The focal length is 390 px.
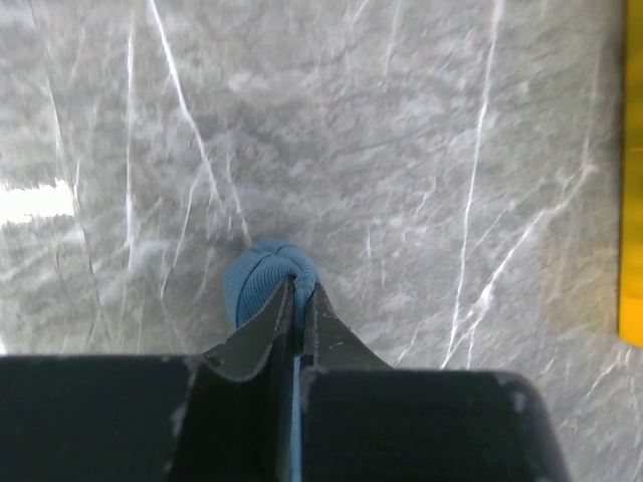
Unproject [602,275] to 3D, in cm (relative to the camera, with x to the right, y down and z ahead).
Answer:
(24.3, 2.8, 33.5)

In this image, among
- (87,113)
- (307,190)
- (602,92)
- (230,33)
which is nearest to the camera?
(87,113)

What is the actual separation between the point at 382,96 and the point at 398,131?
2.1 cm

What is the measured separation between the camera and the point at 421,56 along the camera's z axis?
223mm

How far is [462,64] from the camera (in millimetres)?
237

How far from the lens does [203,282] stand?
0.18 m

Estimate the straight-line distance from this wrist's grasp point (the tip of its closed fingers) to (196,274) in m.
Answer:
0.06

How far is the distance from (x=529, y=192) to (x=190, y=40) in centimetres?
23.9

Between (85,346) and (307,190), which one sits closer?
(85,346)

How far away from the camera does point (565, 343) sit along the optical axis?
323mm

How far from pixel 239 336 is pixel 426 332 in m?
0.19

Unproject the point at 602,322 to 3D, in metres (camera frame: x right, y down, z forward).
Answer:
(0.250, 0.070, 0.344)

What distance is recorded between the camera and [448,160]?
24.1 centimetres

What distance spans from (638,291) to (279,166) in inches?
13.06

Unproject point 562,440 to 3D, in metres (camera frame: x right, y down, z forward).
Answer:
(0.212, 0.172, 0.340)

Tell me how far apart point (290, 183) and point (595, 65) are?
0.867 feet

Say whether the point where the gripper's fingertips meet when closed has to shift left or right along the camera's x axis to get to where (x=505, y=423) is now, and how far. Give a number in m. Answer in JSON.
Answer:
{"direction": "right", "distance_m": 0.020}

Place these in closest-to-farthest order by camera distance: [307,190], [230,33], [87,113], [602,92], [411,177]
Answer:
1. [87,113]
2. [230,33]
3. [307,190]
4. [411,177]
5. [602,92]

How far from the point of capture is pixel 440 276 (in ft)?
0.82

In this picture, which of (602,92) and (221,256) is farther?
(602,92)

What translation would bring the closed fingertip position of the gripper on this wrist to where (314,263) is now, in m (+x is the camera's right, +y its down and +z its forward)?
(0.003, -0.007, 0.058)

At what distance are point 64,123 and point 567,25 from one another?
319mm

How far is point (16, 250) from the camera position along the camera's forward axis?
15.0cm

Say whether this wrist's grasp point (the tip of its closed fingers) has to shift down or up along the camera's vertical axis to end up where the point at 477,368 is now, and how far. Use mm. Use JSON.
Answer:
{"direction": "down", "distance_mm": 71}

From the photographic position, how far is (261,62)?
7.20 inches

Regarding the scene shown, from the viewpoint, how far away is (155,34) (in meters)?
0.16

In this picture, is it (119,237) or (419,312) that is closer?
(119,237)
